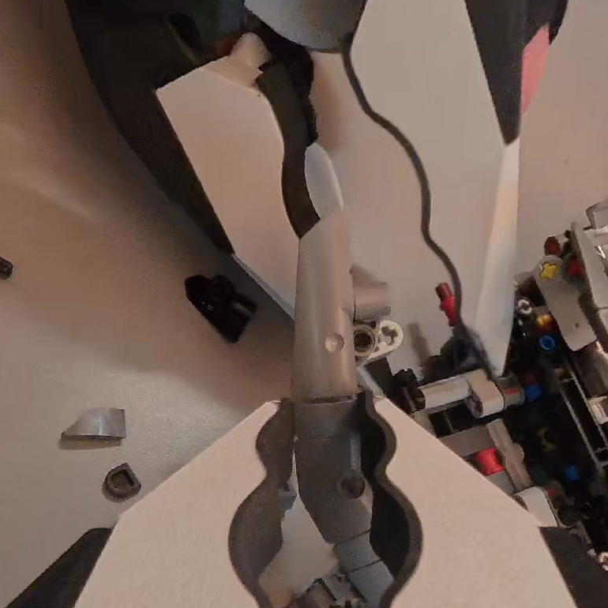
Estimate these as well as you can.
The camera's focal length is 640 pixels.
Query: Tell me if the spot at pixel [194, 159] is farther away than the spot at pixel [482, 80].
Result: Yep.
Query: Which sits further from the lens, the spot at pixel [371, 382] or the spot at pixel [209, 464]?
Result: The spot at pixel [371, 382].
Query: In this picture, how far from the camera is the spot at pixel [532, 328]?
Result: 19.5 cm.
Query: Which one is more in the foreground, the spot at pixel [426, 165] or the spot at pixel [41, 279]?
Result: The spot at pixel [426, 165].
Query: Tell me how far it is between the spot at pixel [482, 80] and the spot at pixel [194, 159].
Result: 6.9 cm.
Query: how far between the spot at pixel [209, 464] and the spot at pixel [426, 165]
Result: 8.8 cm.
